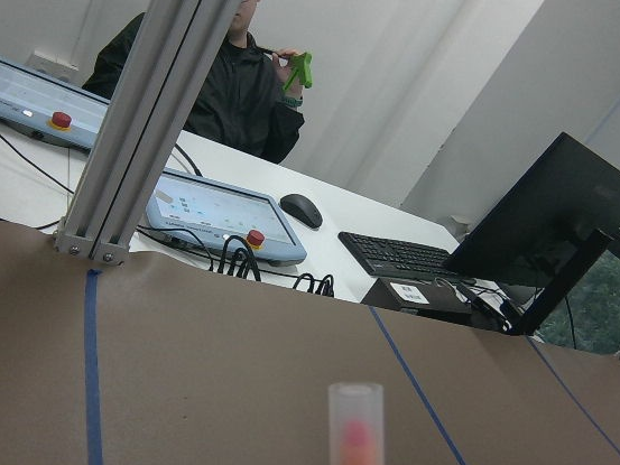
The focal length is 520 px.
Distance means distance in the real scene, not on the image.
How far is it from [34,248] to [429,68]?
219.5 cm

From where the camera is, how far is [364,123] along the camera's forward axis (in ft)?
8.694

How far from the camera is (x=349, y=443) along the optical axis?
0.472 ft

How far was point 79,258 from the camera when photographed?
0.523 m

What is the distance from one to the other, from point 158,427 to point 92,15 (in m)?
2.134

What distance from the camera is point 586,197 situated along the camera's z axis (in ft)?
3.357

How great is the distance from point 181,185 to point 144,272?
1.352 ft

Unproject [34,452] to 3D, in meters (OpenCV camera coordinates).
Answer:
(-0.186, 0.148, 0.350)

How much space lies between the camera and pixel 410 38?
2.496 meters

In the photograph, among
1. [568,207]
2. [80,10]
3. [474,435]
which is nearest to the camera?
[474,435]

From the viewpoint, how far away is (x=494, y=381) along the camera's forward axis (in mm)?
780

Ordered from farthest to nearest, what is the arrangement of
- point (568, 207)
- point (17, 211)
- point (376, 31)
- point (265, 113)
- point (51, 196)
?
point (376, 31) > point (265, 113) > point (568, 207) > point (51, 196) > point (17, 211)

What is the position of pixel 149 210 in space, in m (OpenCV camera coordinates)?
(-0.252, -0.035, 0.826)

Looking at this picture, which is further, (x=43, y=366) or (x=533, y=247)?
(x=533, y=247)

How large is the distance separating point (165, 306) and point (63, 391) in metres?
0.152

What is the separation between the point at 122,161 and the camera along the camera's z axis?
0.486 metres

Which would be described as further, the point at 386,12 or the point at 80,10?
the point at 386,12

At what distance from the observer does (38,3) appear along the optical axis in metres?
2.046

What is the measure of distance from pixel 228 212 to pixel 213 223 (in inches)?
2.61

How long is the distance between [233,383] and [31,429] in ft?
0.596

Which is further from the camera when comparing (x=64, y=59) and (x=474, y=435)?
(x=64, y=59)

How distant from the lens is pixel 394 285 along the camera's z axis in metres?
0.976

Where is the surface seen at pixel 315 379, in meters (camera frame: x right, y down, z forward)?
(0.006, 0.161, 0.566)
